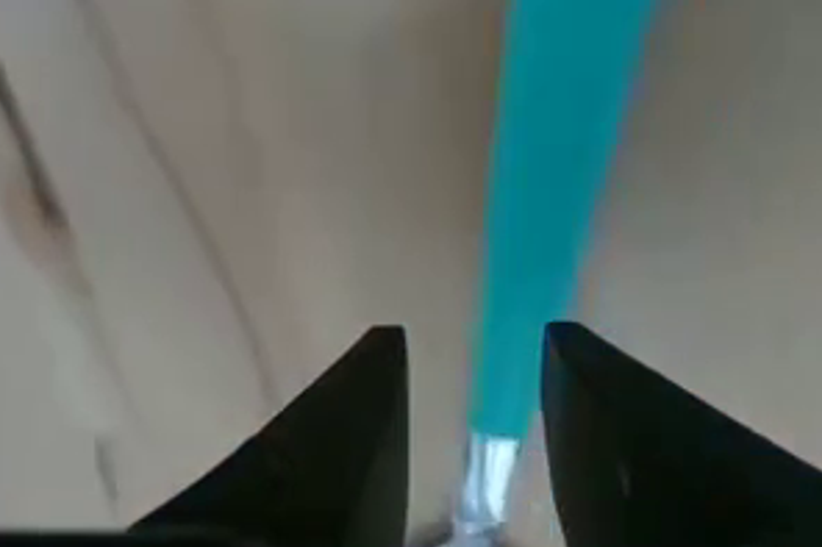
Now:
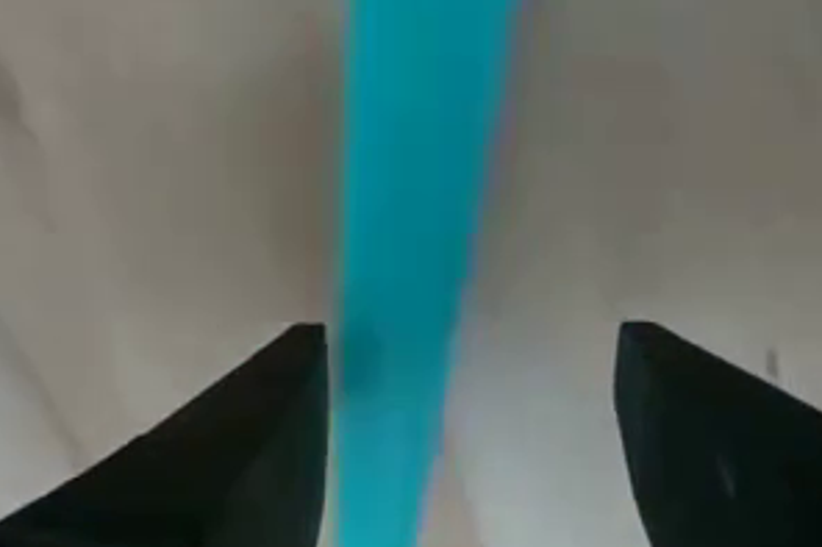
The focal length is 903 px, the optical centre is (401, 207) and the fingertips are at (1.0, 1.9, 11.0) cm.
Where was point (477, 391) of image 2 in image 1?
[619, 229]
